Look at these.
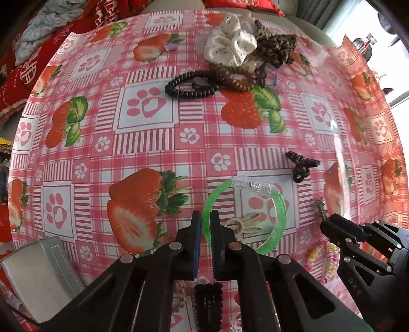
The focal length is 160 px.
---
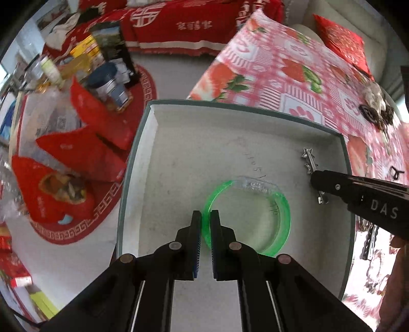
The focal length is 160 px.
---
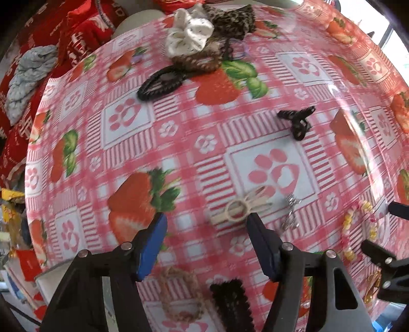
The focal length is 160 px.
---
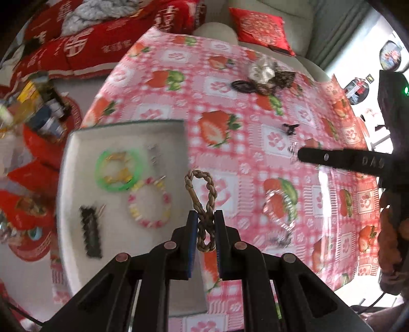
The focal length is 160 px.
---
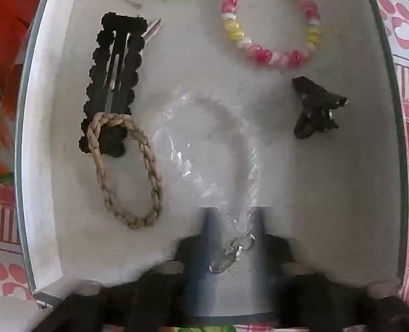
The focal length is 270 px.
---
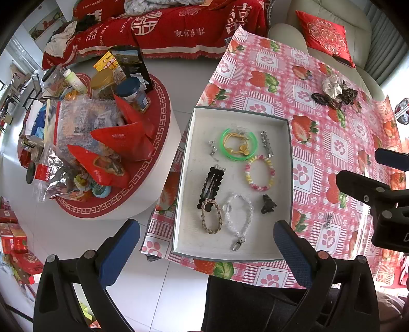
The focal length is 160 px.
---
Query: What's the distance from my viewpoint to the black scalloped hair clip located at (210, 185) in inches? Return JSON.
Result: {"result_in": 11.4}
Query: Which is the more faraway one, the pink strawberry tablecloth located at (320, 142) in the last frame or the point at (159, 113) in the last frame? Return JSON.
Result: {"result": "point at (159, 113) in the last frame"}
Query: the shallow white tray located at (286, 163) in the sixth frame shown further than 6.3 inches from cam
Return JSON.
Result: {"result": true}
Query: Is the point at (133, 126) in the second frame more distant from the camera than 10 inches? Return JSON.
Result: {"result": true}
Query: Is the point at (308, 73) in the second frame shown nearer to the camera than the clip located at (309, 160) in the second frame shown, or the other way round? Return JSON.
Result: {"result": "clip located at (309, 160) in the second frame shown"}
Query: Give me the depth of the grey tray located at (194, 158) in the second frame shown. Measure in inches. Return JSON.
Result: {"result_in": 5.5}
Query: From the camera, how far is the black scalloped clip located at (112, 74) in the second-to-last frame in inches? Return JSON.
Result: {"result_in": 5.6}
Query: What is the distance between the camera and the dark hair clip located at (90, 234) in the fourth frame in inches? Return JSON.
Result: {"result_in": 6.7}
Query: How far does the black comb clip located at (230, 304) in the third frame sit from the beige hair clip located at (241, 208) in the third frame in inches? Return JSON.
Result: {"result_in": 3.5}
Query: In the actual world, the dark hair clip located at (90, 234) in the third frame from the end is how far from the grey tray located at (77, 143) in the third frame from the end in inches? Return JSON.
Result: {"result_in": 6.5}
